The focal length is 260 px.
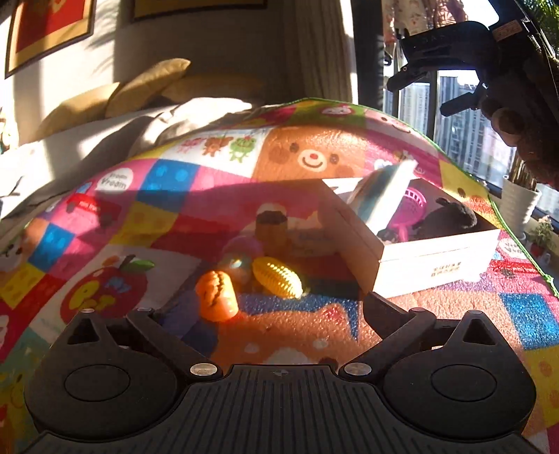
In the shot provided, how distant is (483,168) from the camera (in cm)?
204.1

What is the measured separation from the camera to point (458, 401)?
1.60 inches

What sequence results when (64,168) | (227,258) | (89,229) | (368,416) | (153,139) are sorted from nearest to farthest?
1. (368,416)
2. (227,258)
3. (89,229)
4. (153,139)
5. (64,168)

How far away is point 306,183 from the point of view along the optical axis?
1.482ft

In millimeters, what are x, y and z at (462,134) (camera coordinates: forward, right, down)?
(2196, 1978, -1049)

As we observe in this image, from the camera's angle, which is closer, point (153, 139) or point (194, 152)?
point (194, 152)

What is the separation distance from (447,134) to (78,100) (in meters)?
3.266

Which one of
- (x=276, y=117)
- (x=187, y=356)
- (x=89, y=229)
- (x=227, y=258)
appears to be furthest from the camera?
(x=276, y=117)

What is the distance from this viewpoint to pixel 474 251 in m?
0.253

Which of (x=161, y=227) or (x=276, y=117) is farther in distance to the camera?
(x=276, y=117)

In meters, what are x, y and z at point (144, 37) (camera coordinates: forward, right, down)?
(0.891, -0.671, -0.950)

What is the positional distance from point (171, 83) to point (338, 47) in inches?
26.11

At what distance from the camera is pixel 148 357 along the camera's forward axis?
62 mm

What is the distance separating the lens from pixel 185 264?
31.1 centimetres

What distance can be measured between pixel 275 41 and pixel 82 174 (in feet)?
3.523

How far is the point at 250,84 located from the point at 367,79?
20.07 inches

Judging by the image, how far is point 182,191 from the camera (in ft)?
1.421

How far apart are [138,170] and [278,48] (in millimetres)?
997

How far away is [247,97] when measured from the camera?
0.941m

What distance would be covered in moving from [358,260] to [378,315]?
16.4 centimetres

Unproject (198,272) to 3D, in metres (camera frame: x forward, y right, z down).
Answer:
(0.300, -0.098, 0.050)

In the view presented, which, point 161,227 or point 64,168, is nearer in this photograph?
point 161,227

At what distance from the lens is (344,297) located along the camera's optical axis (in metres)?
0.263
